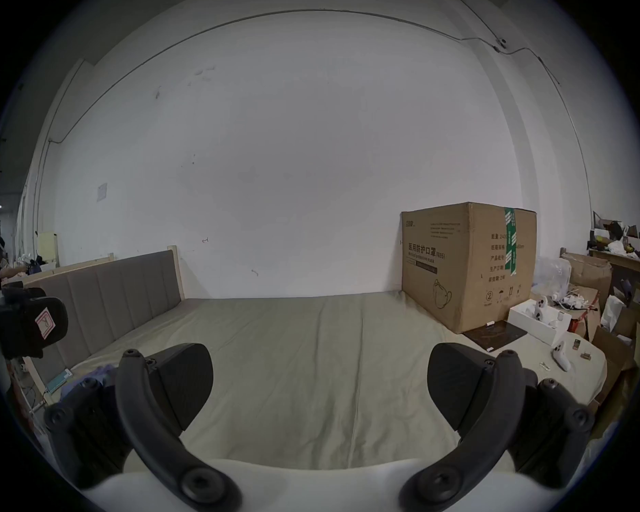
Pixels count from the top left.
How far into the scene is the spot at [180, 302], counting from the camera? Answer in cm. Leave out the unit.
107.3

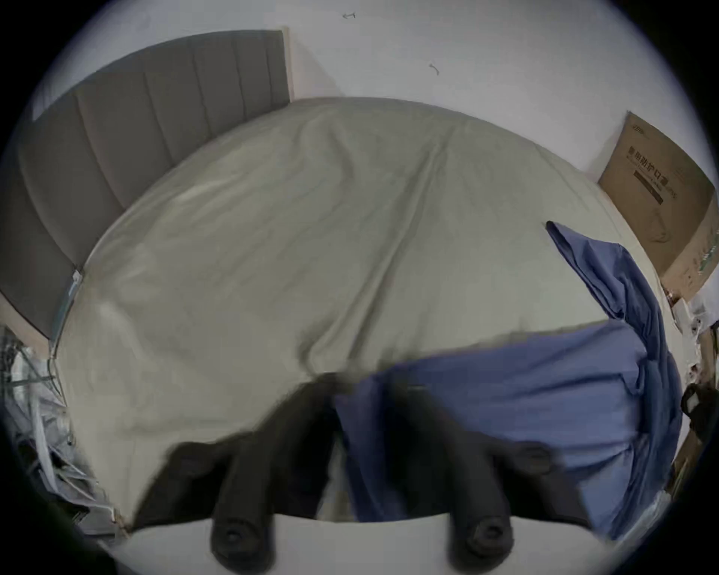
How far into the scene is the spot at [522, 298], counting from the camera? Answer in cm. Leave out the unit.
13.9

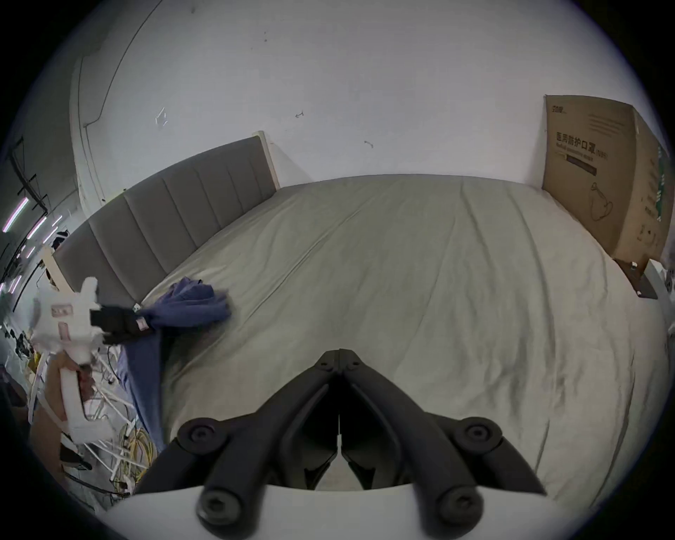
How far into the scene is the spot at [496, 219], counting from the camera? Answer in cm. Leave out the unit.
41.7

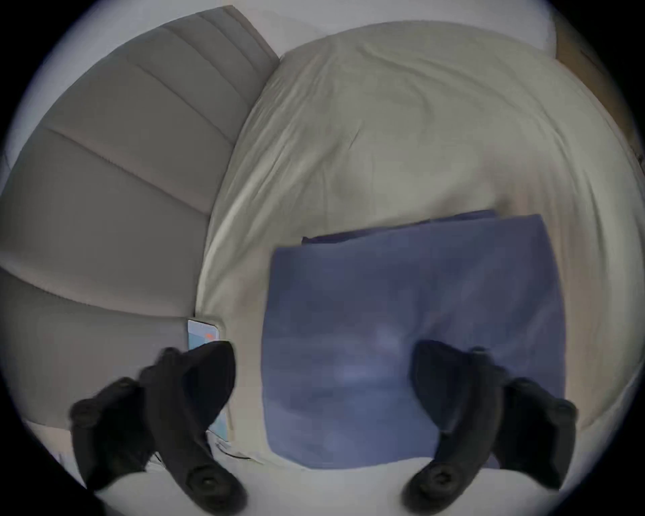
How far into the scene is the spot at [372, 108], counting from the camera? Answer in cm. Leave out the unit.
19.0

